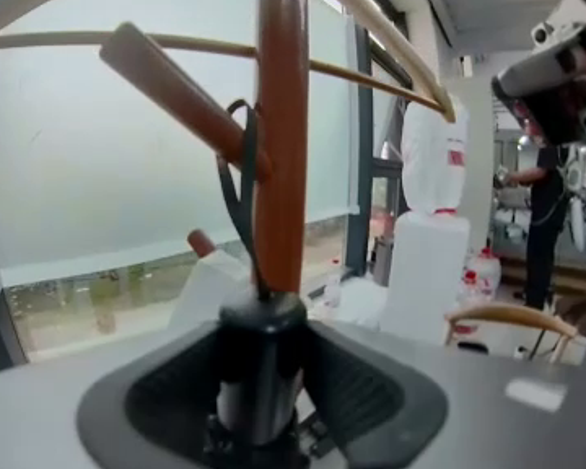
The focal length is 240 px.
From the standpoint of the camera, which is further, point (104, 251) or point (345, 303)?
point (345, 303)

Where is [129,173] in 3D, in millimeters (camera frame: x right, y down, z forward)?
(-468, -169, 594)

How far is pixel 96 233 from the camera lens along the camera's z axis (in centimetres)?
56.1

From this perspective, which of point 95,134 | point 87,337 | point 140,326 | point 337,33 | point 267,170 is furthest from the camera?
point 337,33

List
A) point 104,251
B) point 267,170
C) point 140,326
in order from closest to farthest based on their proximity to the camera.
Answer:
point 267,170 → point 104,251 → point 140,326

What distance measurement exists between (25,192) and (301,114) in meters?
0.725

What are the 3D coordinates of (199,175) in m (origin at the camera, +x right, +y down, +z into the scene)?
(-0.311, -0.197, 0.764)

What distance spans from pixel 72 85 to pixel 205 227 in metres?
0.609

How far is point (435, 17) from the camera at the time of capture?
178.7 centimetres

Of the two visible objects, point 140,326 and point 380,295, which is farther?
point 380,295

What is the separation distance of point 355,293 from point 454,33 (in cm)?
329.2

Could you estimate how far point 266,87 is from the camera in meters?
0.119

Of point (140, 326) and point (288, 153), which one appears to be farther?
point (140, 326)

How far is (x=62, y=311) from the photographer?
0.589m

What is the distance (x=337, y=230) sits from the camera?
157.8 cm

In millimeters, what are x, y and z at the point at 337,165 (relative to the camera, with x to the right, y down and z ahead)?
(259, -386, 1361)

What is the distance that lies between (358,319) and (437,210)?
59.9 cm

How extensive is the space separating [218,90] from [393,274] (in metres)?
1.008

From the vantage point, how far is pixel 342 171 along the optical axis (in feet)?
4.625

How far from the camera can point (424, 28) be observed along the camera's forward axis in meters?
1.650

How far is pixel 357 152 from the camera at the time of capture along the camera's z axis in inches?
56.37

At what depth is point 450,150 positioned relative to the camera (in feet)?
2.775

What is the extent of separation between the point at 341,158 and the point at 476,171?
1.268m
